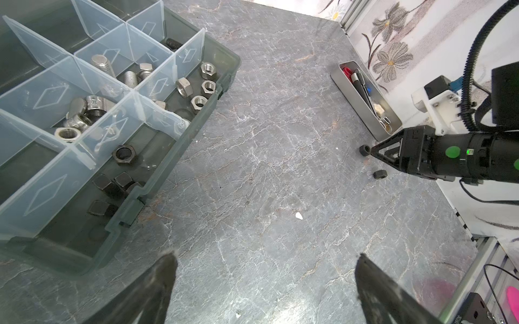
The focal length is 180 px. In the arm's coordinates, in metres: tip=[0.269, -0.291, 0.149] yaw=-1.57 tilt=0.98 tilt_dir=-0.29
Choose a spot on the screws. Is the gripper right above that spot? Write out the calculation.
Screws: pixel (103, 64)
Spot straight below the gripper: (216, 260)
Gap right in the image ≈ -0.149 m
Gap up in the image ≈ 0.180 m
Image right, in the arm's axes = (cos(yaw), sin(yaw)) = (cos(-1.57), sin(-1.57)) = (0.001, -1.000)
Image up, in the arm's axes = (-sin(yaw), cos(yaw)) = (1.000, 0.001)
Move = gap right × image right + gap up × image up = -0.149 × (0.001, -1.000) + 0.180 × (1.000, 0.001) = (0.180, 0.149) m
New position = tip + move = (0.269, -0.291) + (0.180, 0.149) = (0.449, -0.142) m
Length of the move = √(0.180² + 0.149²) = 0.234 m
Lined up (within 0.02 m)? 0.234 ≥ 0.02, so no
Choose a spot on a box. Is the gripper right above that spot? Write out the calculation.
Box: pixel (152, 181)
Spot straight below the gripper: (216, 260)
Gap right in the image ≈ -0.075 m
Gap up in the image ≈ 0.065 m
Image right, in the arm's axes = (cos(yaw), sin(yaw)) = (cos(-1.57), sin(-1.57)) = (0.001, -1.000)
Image up, in the arm's axes = (-sin(yaw), cos(yaw)) = (1.000, 0.001)
Move = gap right × image right + gap up × image up = -0.075 × (0.001, -1.000) + 0.065 × (1.000, 0.001) = (0.065, 0.075) m
New position = tip + move = (0.269, -0.291) + (0.065, 0.075) = (0.334, -0.216) m
Length of the move = √(0.065² + 0.075²) = 0.099 m
Lined up (within 0.02 m)? 0.099 ≥ 0.02, so no
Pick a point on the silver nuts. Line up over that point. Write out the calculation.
Silver nuts: pixel (184, 87)
Spot straight below the gripper: (216, 260)
Gap right in the image ≈ -0.070 m
Gap up in the image ≈ 0.202 m
Image right, in the arm's axes = (cos(yaw), sin(yaw)) = (cos(-1.57), sin(-1.57)) = (0.001, -1.000)
Image up, in the arm's axes = (-sin(yaw), cos(yaw)) = (1.000, 0.001)
Move = gap right × image right + gap up × image up = -0.070 × (0.001, -1.000) + 0.202 × (1.000, 0.001) = (0.202, 0.070) m
New position = tip + move = (0.269, -0.291) + (0.202, 0.070) = (0.471, -0.221) m
Length of the move = √(0.202² + 0.070²) = 0.214 m
Lined up before moving (within 0.02 m)? 0.214 ≥ 0.02, so no
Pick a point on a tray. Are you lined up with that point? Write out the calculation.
Tray: pixel (363, 110)
Spot straight below the gripper: (216, 260)
Gap right in the image ≈ 0.301 m
Gap up in the image ≈ 0.285 m
Image right, in the arm's axes = (cos(yaw), sin(yaw)) = (cos(-1.57), sin(-1.57)) = (0.001, -1.000)
Image up, in the arm's axes = (-sin(yaw), cos(yaw)) = (1.000, 0.001)
Move = gap right × image right + gap up × image up = 0.301 × (0.001, -1.000) + 0.285 × (1.000, 0.001) = (0.285, -0.301) m
New position = tip + move = (0.269, -0.291) + (0.285, -0.301) = (0.554, -0.592) m
Length of the move = √(0.285² + (-0.301)²) = 0.415 m
Lined up (within 0.02 m)? 0.415 ≥ 0.02, so no
